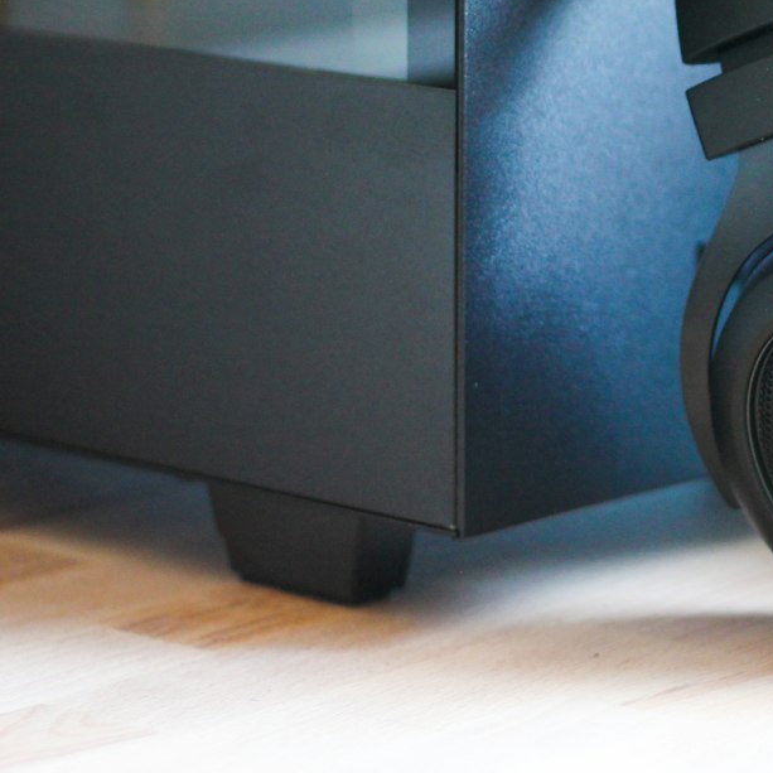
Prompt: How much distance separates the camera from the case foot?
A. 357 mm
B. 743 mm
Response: B. 743 mm

